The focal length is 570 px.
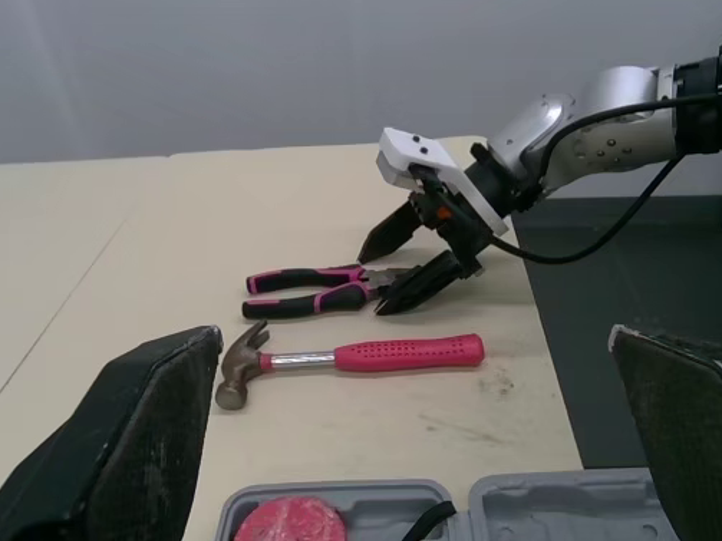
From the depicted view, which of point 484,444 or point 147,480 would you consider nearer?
point 147,480

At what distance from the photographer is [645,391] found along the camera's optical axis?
0.09 m

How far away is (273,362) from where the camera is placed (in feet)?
1.27

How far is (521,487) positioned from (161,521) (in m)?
0.25

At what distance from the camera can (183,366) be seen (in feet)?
0.26

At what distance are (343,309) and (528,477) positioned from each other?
0.635 ft

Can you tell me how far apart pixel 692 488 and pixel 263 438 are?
0.30m

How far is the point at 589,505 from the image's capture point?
0.28 m

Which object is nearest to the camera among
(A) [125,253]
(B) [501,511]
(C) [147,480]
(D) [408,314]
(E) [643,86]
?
(C) [147,480]

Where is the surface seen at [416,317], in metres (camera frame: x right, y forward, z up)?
(0.042, 0.421, -0.036)

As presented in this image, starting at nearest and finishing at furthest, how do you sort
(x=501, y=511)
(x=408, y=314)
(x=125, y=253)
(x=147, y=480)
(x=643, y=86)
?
(x=147, y=480), (x=501, y=511), (x=643, y=86), (x=408, y=314), (x=125, y=253)

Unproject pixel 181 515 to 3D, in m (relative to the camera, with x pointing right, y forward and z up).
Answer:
(-0.025, 0.079, -0.035)

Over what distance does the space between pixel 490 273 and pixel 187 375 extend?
0.39m

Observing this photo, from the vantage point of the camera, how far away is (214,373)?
95 mm

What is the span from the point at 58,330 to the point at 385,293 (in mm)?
264

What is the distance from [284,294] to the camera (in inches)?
17.92

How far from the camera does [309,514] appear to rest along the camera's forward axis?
0.916 ft

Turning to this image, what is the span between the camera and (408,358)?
1.227 ft

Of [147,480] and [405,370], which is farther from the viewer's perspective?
[405,370]

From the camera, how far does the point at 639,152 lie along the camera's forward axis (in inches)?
13.84

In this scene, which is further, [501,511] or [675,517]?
[501,511]

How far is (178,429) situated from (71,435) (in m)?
0.02

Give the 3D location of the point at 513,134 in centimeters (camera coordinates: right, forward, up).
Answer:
(10.5, 38.9, 9.3)
